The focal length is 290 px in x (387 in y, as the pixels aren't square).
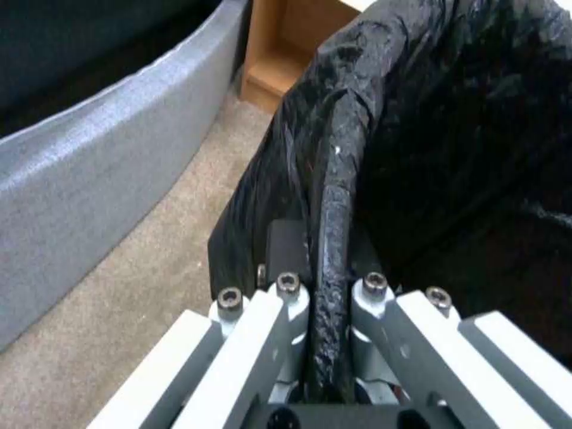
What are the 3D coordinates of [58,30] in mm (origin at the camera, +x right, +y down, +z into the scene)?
(-250, -150, 315)

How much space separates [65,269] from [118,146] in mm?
141

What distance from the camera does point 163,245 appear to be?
0.50m

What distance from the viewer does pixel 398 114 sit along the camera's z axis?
0.544 ft

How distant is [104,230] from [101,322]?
0.327 feet

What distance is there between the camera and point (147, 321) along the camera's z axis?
425mm

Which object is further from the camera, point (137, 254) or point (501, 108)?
point (137, 254)

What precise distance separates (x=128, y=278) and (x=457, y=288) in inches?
17.37

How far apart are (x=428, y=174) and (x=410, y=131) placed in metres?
0.03

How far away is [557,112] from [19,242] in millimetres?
474

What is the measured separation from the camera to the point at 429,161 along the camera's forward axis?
0.20m

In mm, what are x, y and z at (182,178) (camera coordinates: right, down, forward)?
(-214, -55, 601)

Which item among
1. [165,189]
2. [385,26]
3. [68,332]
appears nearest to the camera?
[385,26]

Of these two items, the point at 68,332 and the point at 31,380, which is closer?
the point at 31,380

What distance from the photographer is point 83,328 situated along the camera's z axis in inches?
15.55

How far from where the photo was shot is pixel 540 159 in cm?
17.3

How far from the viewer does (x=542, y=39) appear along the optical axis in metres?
0.15

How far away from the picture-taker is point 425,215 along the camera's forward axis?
215 mm

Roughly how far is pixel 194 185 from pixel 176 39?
208 mm

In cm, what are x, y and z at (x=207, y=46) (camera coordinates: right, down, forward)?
(-15.8, -24.9, 57.6)

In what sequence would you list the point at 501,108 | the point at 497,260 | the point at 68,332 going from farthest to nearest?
1. the point at 68,332
2. the point at 497,260
3. the point at 501,108

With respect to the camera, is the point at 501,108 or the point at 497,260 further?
the point at 497,260

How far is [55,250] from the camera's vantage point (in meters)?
0.36
